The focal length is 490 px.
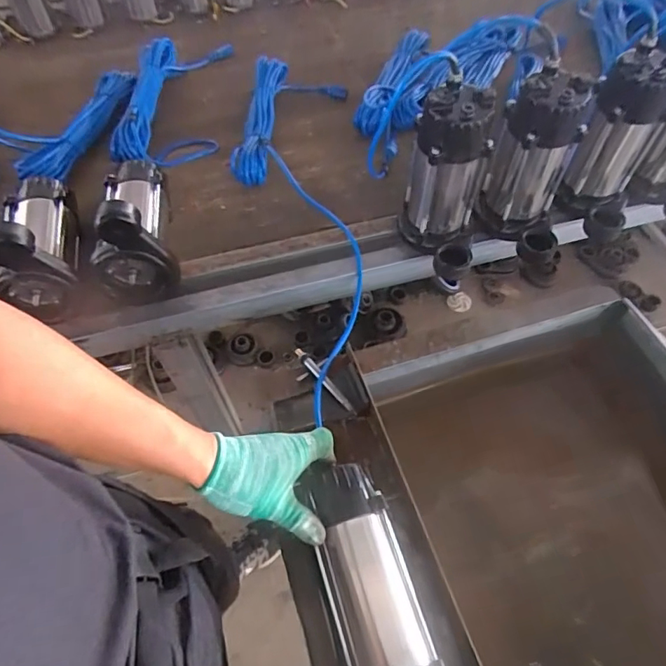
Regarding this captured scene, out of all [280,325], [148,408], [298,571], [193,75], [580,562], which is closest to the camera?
[148,408]

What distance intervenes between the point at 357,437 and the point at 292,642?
82.3 centimetres

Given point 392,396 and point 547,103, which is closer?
point 547,103

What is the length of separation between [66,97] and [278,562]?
1251 millimetres

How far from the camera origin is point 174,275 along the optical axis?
73.4 centimetres

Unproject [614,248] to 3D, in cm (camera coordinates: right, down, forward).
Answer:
(97.7, -29.3, 170.1)

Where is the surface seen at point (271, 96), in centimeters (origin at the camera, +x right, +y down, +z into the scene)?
(-12.4, -47.8, 98.9)

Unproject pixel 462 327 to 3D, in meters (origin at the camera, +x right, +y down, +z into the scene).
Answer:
(0.188, -0.009, 0.713)

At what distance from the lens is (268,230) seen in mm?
818

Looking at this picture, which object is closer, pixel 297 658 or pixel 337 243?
pixel 337 243

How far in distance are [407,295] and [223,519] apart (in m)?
0.92

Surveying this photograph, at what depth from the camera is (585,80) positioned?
63.9 cm

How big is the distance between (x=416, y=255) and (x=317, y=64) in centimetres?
55.2

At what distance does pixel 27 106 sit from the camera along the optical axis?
1.18 m

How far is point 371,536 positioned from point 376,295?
1.26 m

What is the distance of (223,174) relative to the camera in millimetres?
928

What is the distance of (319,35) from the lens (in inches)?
46.26

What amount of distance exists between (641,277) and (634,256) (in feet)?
0.28

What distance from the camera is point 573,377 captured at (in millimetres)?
770

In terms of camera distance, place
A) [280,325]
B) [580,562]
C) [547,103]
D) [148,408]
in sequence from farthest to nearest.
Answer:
[280,325] → [580,562] → [547,103] → [148,408]

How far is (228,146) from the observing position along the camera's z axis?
0.93 metres

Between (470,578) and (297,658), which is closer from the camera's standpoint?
(470,578)

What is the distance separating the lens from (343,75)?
3.473 feet
